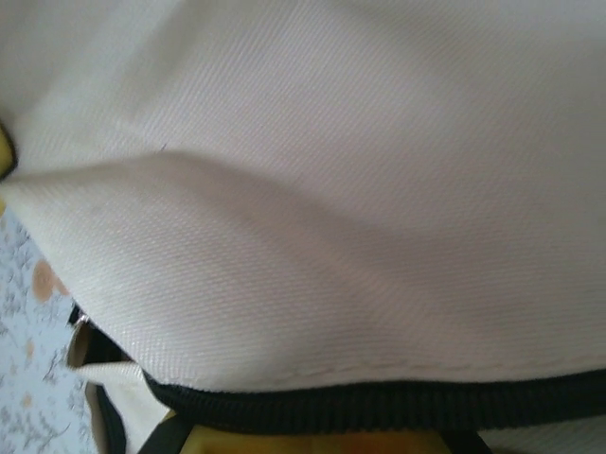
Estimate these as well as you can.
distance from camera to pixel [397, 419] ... 59 mm
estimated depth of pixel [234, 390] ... 70 mm
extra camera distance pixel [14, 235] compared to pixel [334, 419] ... 313 mm
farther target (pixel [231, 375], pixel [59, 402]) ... pixel [59, 402]
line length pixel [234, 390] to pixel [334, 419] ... 21 mm
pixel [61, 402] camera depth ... 309 mm
